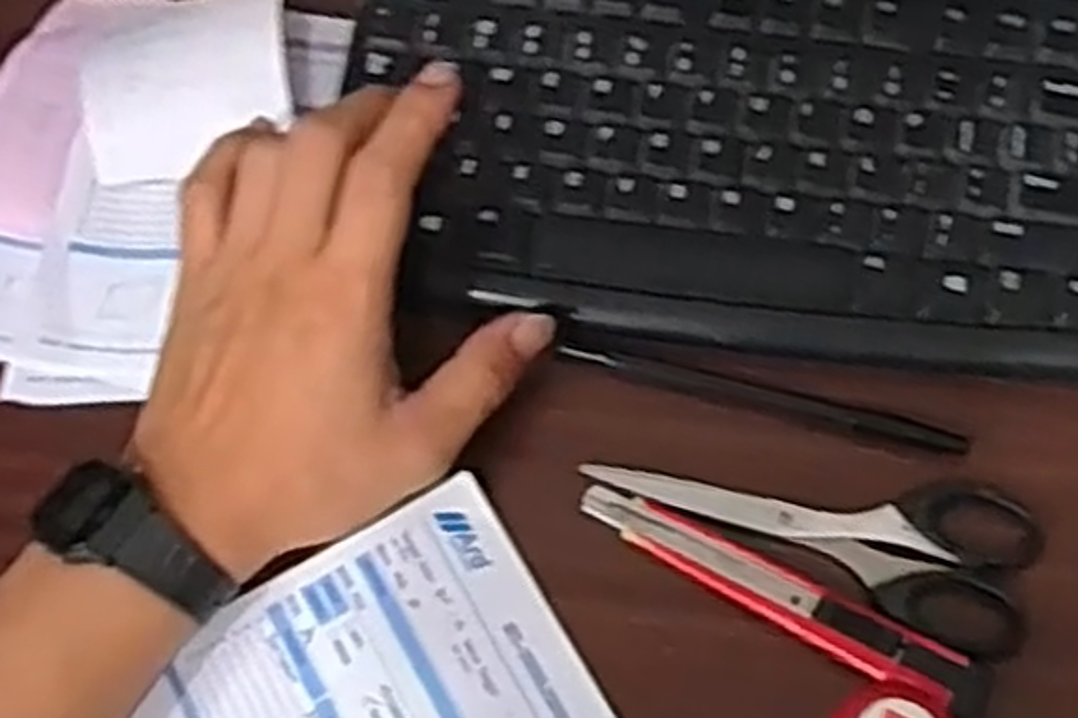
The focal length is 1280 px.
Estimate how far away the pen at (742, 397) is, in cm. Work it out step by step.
Edge pixels: (556, 347), (970, 447)
Physical span across the line of sight ≈ 15.1 cm
Span in the image = √((970 - 556)² + (447 - 347)²) = 426 px
Depth = focal length × physical span / span in the image = 1280 × 15.1 / 426 = 45.4 cm
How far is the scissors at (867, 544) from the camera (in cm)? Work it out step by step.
Edge pixels: (583, 466), (1003, 660)
Physical span across the line of sight ≈ 15.8 cm
Span in the image = √((1003 - 583)² + (660 - 466)²) = 463 px
Depth = focal length × physical span / span in the image = 1280 × 15.8 / 463 = 43.7 cm
